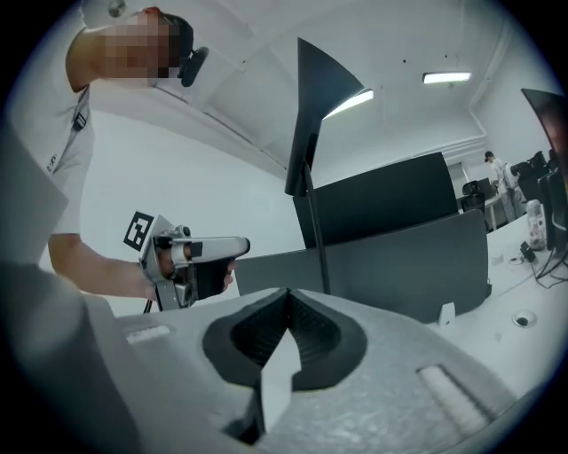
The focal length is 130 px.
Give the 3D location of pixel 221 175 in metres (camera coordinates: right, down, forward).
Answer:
(-0.898, -0.685, 1.707)

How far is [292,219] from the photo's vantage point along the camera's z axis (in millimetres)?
3001

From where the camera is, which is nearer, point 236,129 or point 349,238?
point 349,238

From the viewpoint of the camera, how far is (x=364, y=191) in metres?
0.430

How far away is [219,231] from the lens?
4.966ft

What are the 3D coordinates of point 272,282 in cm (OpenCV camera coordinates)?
(-4.7, 19.7, 43.2)

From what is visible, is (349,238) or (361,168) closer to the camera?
(349,238)

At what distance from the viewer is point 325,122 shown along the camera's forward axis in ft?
8.131

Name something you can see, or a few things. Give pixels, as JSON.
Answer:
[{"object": "stem", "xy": [313, 221]}]

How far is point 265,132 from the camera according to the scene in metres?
2.556

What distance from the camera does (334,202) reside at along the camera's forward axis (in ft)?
1.582

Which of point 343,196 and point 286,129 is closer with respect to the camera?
point 343,196

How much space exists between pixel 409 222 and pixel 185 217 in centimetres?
169.5

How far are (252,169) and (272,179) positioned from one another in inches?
20.97

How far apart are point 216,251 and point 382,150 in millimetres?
3721

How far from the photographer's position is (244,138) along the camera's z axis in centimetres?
249.5

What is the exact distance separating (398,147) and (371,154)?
0.686 m

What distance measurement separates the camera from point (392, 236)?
0.254 m
